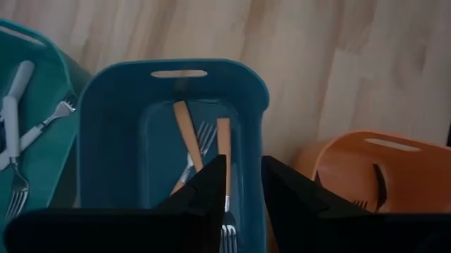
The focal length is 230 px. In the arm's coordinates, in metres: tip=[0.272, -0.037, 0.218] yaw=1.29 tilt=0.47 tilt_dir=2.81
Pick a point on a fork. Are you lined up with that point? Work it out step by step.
Fork: at (206, 133)
Where the gripper would land: (230, 160)
Error right in the image ≈ -0.036 m
Error up in the image ≈ 0.039 m
Image right, in the arm's axes = (cos(yaw), sin(yaw)) = (cos(1.29), sin(1.29)) = (0.277, 0.961)
Image up, in the arm's axes = (-sin(yaw), cos(yaw)) = (-0.961, 0.277)
Move = error right × image right + error up × image up = -0.036 × (0.277, 0.961) + 0.039 × (-0.961, 0.277) = (-0.047, -0.024) m
Goal = tip + move = (0.272, -0.037) + (-0.047, -0.024) = (0.225, -0.061) m
Length of the move = √((-0.047)² + (-0.024)²) = 0.053 m
Lined up (within 0.02 m)? 0.053 ≥ 0.02, so no
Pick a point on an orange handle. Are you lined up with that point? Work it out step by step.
Orange handle: at (224, 147)
Where the gripper would land: (230, 160)
Error right in the image ≈ -0.009 m
Error up in the image ≈ 0.018 m
Image right, in the arm's axes = (cos(yaw), sin(yaw)) = (cos(1.29), sin(1.29)) = (0.277, 0.961)
Image up, in the arm's axes = (-sin(yaw), cos(yaw)) = (-0.961, 0.277)
Move = error right × image right + error up × image up = -0.009 × (0.277, 0.961) + 0.018 × (-0.961, 0.277) = (-0.020, -0.004) m
Goal = tip + move = (0.272, -0.037) + (-0.020, -0.004) = (0.252, -0.041) m
Length of the move = √((-0.020)² + (-0.004)²) = 0.02040 m
Lined up (within 0.02 m)? 0.02040 ≥ 0.02, so no
